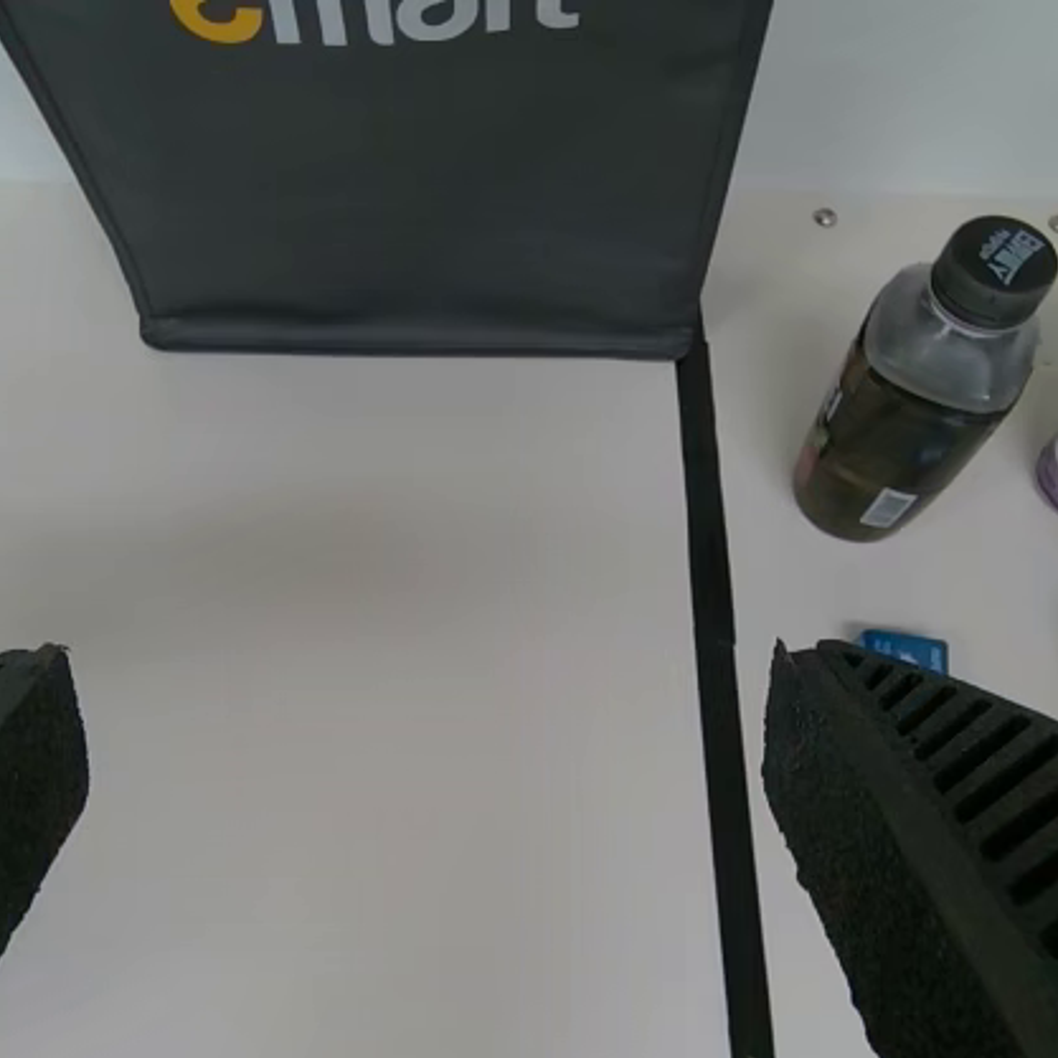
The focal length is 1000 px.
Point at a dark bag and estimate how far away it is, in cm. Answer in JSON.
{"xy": [422, 206], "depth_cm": 45.7}
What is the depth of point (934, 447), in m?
0.413
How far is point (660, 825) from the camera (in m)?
0.436
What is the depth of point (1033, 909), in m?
0.072
